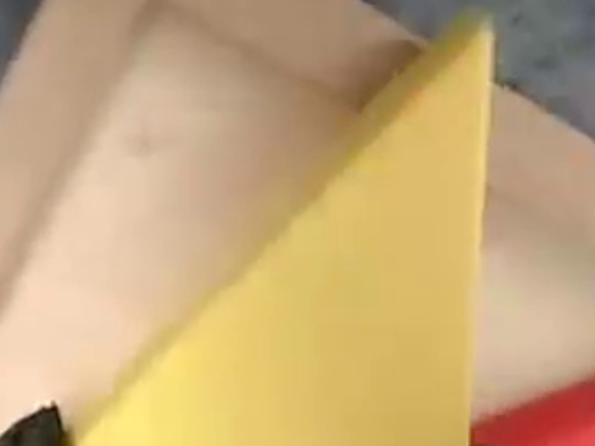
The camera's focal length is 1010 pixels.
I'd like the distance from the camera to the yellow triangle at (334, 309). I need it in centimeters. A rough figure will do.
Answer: That's 11 cm.
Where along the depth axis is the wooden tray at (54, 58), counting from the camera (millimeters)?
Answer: That's 111 mm.
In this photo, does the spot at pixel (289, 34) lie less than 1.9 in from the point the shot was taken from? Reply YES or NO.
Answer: NO.
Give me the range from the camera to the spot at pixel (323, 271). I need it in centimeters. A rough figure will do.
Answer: It's roughly 11 cm from the lens.
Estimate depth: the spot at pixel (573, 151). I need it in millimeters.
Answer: The depth is 126 mm.
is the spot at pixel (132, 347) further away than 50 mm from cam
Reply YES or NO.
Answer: YES.
